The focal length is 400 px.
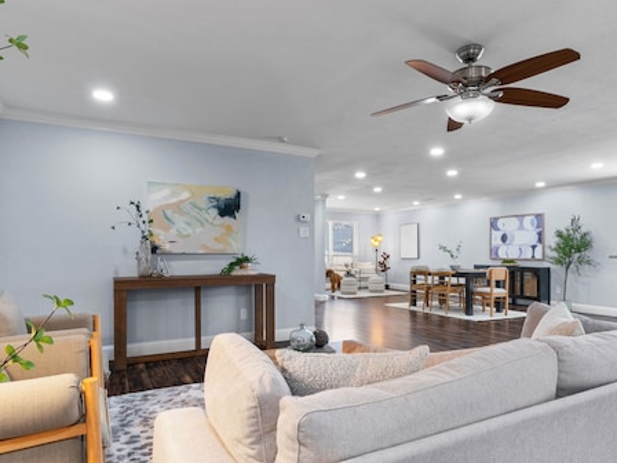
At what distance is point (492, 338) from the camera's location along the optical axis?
5.13m

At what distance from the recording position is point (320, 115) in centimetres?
387

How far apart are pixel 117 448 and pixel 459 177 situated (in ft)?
21.0

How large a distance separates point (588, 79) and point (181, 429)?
359 cm

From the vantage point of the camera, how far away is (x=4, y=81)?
315 cm

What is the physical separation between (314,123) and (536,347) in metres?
3.29

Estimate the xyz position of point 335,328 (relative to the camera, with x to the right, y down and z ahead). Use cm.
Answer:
(40, 144, 588)

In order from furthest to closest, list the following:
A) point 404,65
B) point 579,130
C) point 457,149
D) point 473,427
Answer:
1. point 457,149
2. point 579,130
3. point 404,65
4. point 473,427

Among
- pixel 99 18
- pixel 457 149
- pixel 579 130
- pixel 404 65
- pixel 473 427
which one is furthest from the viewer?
pixel 457 149

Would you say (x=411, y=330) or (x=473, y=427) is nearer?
(x=473, y=427)

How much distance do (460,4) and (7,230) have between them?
13.3ft

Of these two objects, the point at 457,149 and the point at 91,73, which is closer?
the point at 91,73

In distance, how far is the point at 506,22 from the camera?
2.35m

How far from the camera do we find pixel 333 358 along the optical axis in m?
1.16

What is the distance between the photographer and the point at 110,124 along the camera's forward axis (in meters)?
4.09

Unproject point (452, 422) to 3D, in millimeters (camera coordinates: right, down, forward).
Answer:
(357, 474, 977)

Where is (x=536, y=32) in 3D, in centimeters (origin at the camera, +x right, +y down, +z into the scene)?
(134, -116, 245)

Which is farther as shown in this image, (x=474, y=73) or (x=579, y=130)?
(x=579, y=130)

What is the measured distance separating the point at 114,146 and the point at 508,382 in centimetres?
417

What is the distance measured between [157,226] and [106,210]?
0.51m

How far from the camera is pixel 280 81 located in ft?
10.4

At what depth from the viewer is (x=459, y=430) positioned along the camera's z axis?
0.96 meters

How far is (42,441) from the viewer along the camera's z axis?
1.31 meters
